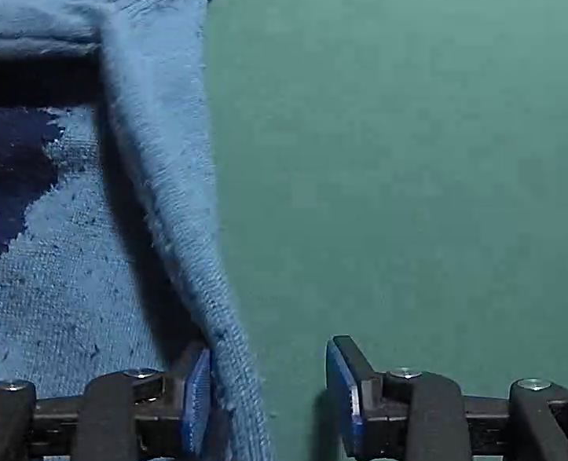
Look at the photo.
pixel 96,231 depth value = 20.2 cm
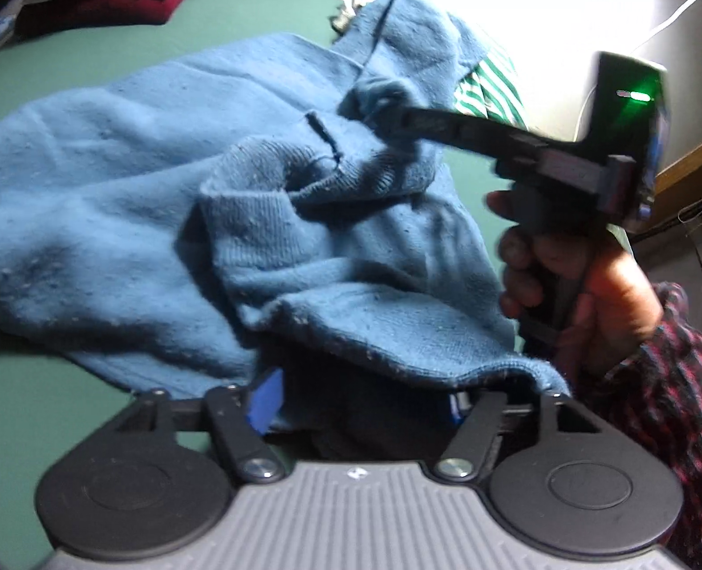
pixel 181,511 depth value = 4.2 cm
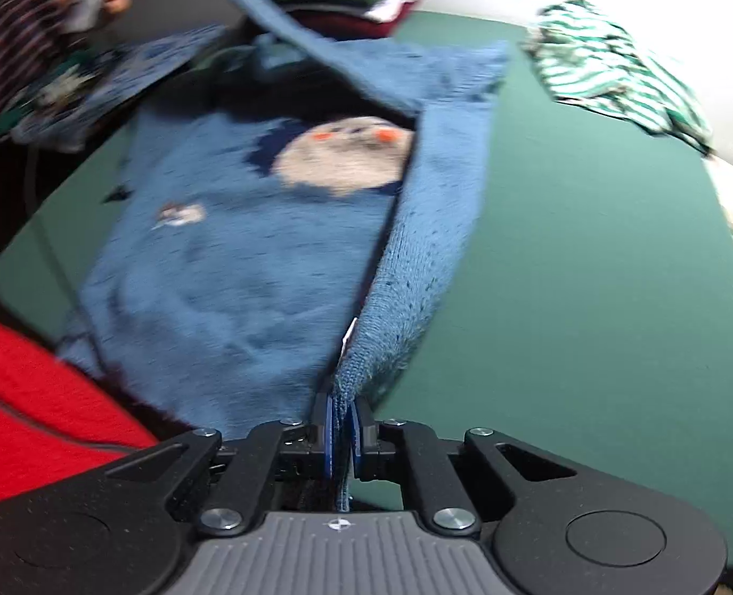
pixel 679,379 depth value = 21.2 cm
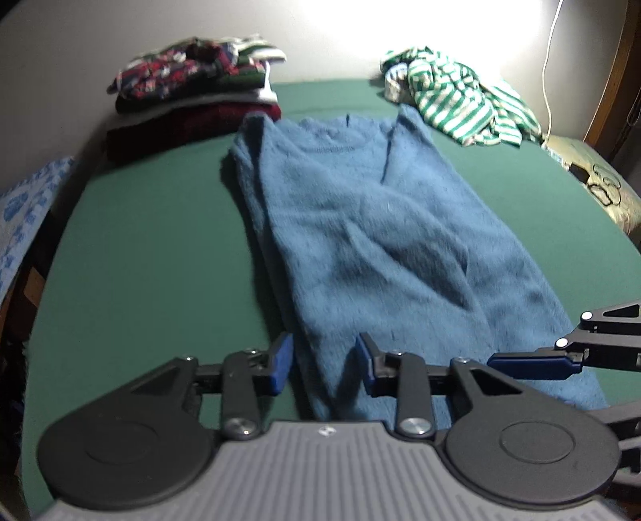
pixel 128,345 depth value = 18.5 cm
